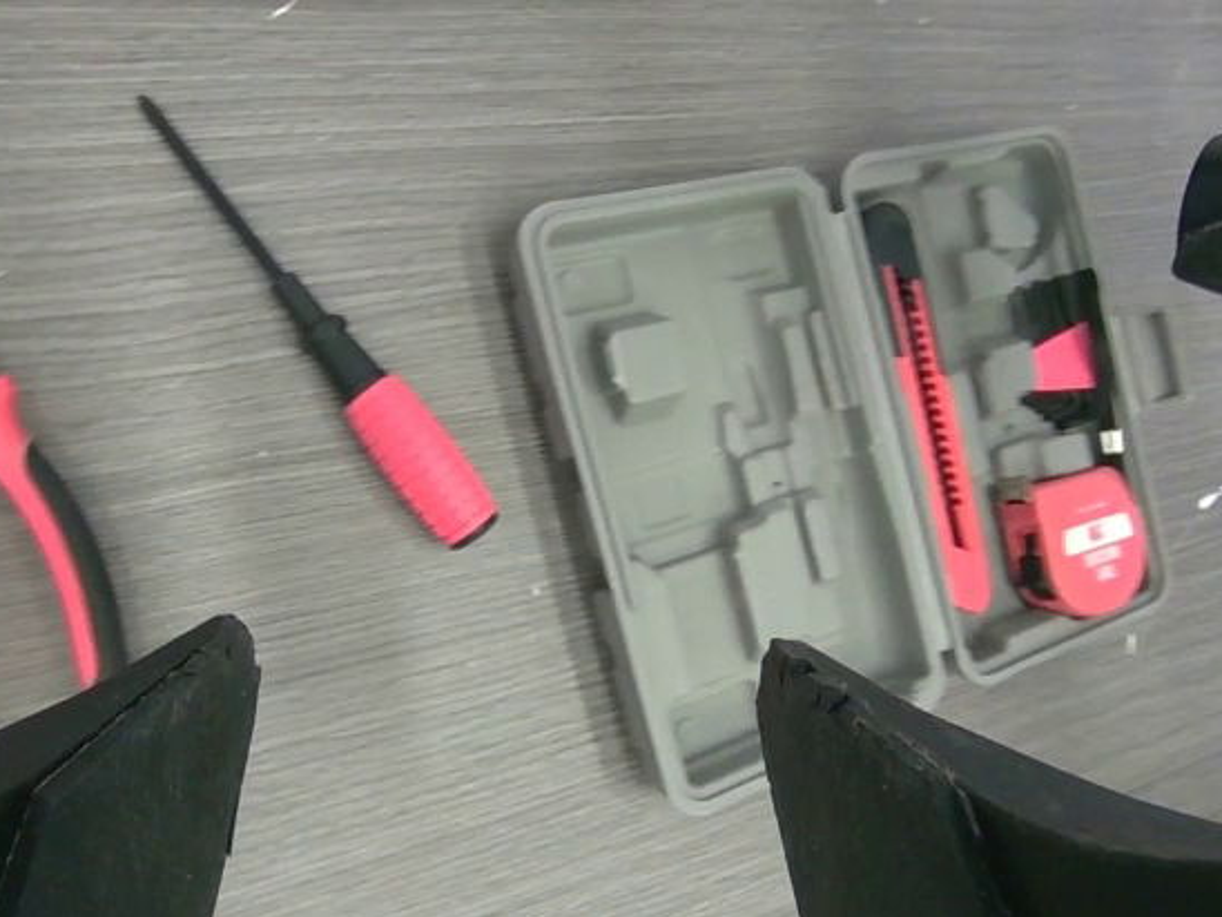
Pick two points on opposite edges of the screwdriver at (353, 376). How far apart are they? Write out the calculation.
Real size ≈ 16.0 cm
Edges: (140, 110), (480, 535)
Size in pixels = √((480 - 140)² + (535 - 110)²) = 544 px
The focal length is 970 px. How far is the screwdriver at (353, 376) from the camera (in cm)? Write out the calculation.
Depth = focal length · real size / size in pixels = 970 · 16.0 / 544 = 28.5 cm
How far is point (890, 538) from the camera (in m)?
0.355
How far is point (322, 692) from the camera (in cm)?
29.4
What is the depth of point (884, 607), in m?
0.358
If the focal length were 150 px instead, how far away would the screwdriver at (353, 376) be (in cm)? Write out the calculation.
Depth = focal length · real size / size in pixels = 150 · 16.0 / 544 = 4.4 cm
